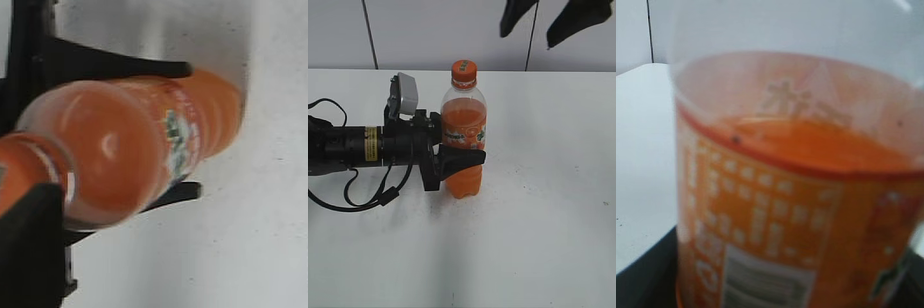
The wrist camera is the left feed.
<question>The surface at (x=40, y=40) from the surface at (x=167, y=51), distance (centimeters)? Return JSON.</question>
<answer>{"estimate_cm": 12.5}</answer>
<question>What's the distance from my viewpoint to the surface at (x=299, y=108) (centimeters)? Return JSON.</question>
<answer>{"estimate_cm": 37.3}</answer>
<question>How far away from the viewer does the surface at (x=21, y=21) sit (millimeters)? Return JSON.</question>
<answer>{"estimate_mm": 295}</answer>
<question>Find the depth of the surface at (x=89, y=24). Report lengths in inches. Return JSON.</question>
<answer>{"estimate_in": 16.4}</answer>
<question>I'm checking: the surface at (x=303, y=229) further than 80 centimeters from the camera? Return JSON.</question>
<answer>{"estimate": false}</answer>
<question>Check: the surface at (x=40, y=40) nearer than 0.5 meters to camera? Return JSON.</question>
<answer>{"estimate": true}</answer>
